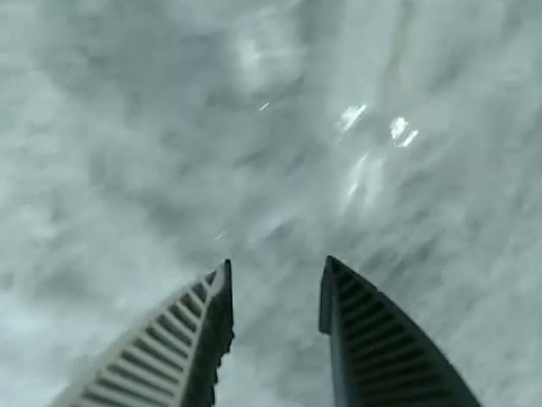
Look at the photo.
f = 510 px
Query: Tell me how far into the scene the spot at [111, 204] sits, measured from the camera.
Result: Approx. 151 mm.
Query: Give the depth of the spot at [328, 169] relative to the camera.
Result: Approx. 145 mm.
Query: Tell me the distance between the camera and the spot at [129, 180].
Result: Approx. 148 mm.
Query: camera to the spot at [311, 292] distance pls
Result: Approx. 167 mm.
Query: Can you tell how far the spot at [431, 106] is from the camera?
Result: Approx. 137 mm.
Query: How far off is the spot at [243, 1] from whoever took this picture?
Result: Approx. 124 mm.
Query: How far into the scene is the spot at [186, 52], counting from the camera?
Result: Approx. 130 mm.
